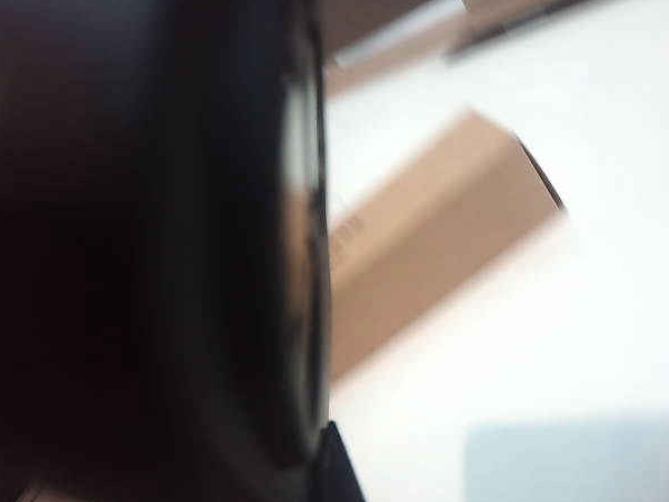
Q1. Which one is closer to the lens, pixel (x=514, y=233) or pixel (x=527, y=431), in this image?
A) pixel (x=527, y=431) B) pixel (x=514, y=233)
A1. A

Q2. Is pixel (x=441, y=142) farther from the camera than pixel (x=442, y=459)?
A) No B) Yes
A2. B

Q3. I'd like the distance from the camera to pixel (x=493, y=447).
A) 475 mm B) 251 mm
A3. B

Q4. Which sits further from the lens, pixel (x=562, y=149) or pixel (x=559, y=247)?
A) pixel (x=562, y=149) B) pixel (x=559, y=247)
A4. A

